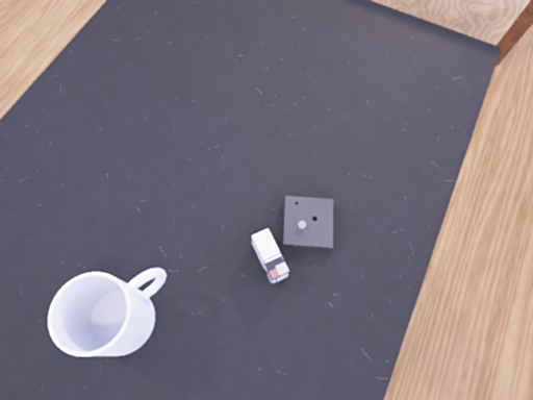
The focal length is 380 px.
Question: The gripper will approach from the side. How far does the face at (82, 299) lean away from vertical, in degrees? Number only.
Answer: 0

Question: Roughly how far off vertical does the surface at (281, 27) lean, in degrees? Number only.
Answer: 90

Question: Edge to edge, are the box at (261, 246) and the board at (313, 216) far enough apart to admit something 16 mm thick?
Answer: no

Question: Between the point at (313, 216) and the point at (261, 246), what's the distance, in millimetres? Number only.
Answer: 85

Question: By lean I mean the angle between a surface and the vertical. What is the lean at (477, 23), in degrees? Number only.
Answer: 0

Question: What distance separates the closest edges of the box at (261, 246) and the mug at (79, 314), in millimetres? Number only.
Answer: 110

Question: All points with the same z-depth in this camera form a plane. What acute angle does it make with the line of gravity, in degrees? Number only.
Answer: 68

